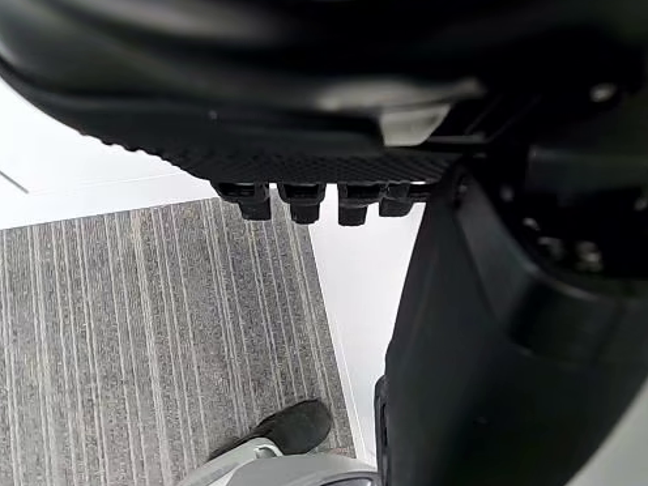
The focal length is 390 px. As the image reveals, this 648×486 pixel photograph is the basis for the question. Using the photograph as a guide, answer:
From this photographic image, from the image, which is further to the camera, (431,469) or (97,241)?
(97,241)

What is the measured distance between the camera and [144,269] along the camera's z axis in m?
0.618

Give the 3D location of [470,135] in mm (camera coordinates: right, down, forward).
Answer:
(20, -14, 54)

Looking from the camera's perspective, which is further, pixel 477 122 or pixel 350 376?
pixel 350 376

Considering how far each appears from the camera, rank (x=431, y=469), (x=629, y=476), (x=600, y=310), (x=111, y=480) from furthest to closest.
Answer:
(x=111, y=480) > (x=629, y=476) > (x=431, y=469) > (x=600, y=310)

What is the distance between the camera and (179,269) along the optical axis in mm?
623

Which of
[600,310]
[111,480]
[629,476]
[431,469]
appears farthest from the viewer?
[111,480]

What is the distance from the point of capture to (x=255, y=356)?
592 mm

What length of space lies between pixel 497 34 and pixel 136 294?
651 mm

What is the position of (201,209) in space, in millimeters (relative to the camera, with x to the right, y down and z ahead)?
(-205, -54, 658)

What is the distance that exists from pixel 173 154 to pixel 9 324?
27.28 inches

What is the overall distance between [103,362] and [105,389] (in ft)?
0.133

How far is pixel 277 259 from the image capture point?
644 mm

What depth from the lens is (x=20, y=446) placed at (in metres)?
0.525

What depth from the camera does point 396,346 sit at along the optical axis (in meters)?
0.069

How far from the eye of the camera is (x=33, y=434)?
53.1cm

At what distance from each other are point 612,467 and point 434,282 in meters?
0.087

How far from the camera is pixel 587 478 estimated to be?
10.4 centimetres

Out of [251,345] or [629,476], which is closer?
[629,476]

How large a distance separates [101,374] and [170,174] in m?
0.317

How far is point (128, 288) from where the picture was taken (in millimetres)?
607

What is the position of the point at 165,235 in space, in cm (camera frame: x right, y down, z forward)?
(-26.0, -1.1, 63.8)

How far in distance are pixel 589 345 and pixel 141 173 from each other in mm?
611
